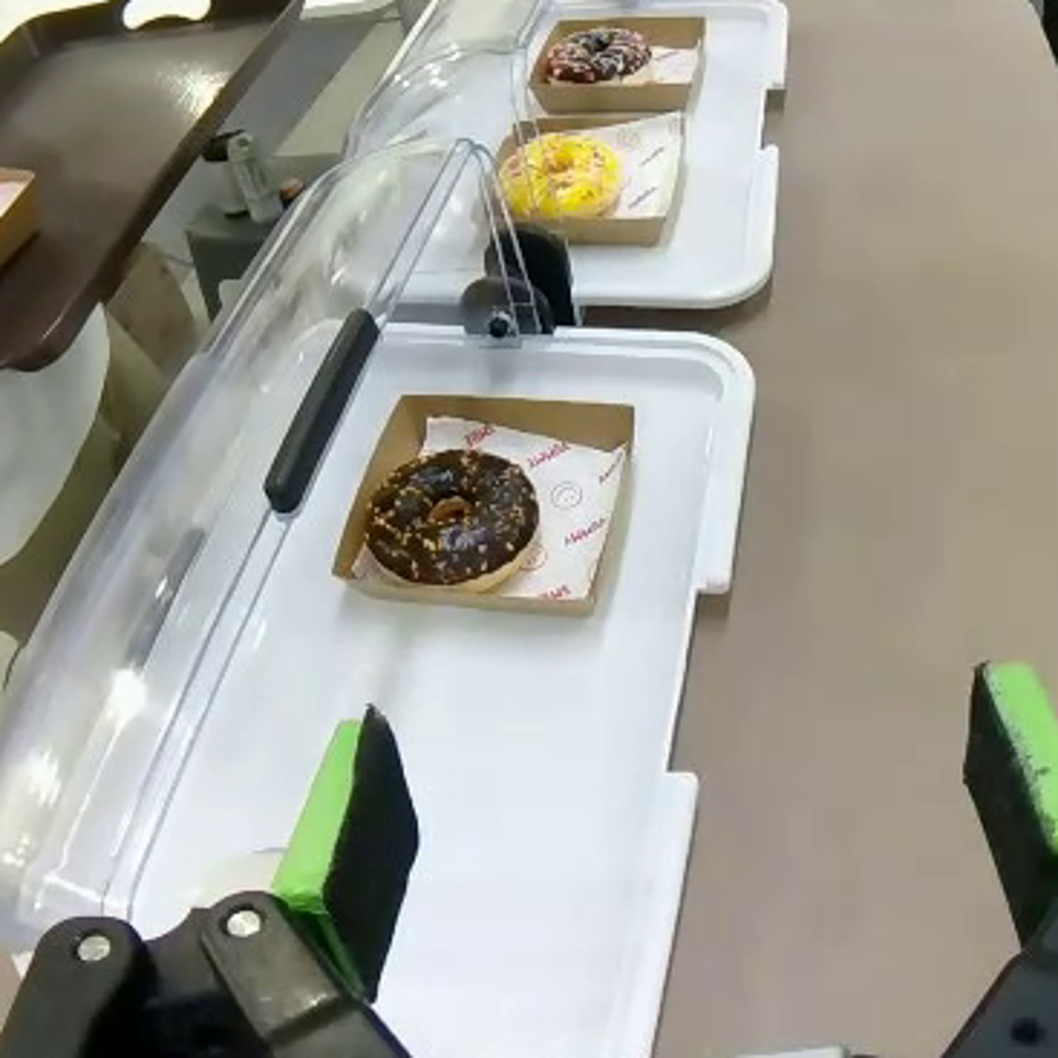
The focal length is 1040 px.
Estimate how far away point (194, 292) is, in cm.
219.4
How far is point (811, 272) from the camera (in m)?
0.697
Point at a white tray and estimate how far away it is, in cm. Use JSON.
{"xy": [531, 719], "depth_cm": 48.1}
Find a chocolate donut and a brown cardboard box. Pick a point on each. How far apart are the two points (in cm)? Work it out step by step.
Chocolate donut: pixel (456, 517), depth ≈ 54.9 cm
Brown cardboard box: pixel (598, 425), depth ≈ 59.1 cm
Offset in the image plane ≈ 8.9 cm
Depth offset = 59.1 - 54.9 = 4.2 cm
Straight-line distance = √(offset in the image plane² + depth offset²) = √(8.9² + 4.2²) = 9.8 cm
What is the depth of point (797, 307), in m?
0.675
